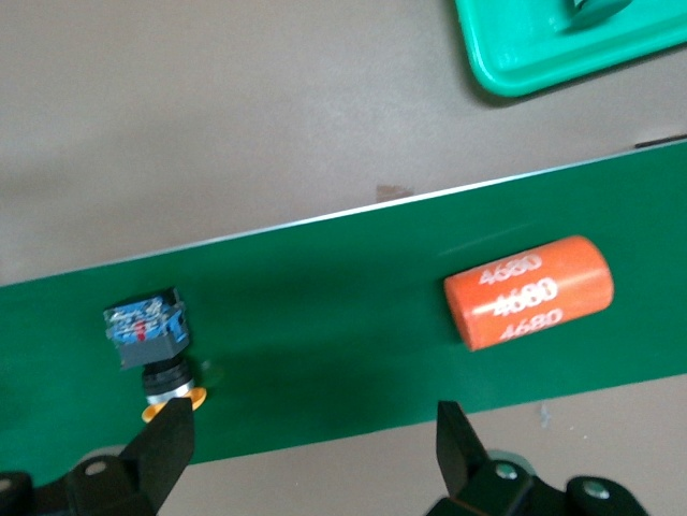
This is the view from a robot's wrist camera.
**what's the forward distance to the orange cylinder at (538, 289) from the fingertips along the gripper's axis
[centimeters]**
7.7

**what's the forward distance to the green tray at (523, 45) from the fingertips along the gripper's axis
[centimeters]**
16.3

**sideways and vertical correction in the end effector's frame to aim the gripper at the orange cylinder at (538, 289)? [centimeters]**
12.2 right, 3.4 up

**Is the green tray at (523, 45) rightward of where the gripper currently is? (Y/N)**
Y

